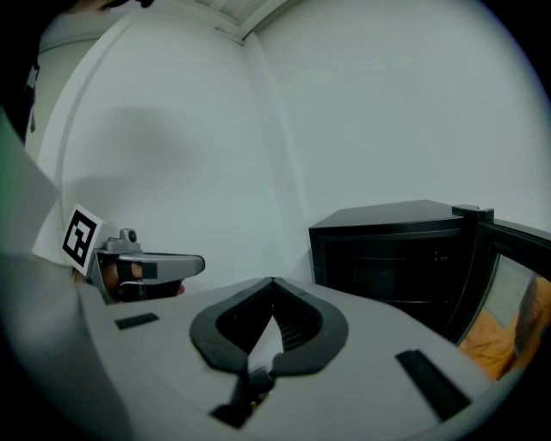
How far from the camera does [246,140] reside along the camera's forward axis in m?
0.626

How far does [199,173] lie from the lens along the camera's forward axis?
17.73 inches

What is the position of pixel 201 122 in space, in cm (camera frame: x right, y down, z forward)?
(-32.7, -41.0, 44.8)

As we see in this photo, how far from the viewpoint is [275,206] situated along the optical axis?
72.8 centimetres

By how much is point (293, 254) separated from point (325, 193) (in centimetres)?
38.1

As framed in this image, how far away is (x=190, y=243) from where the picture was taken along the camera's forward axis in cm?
41.1

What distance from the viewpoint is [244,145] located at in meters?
0.618

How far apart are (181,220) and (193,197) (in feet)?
0.305

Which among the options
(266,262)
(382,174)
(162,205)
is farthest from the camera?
(266,262)

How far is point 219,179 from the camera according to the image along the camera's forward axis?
0.511 m

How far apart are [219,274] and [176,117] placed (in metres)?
0.662

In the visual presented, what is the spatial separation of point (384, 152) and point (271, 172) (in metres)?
0.563

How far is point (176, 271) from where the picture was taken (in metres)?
0.124

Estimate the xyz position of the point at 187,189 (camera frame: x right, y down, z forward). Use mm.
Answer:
(-322, -97, 415)

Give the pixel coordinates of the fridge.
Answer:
[388,251]

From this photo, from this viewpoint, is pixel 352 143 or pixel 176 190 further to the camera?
pixel 352 143

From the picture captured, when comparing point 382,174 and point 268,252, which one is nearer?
point 382,174

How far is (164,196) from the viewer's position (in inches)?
14.06
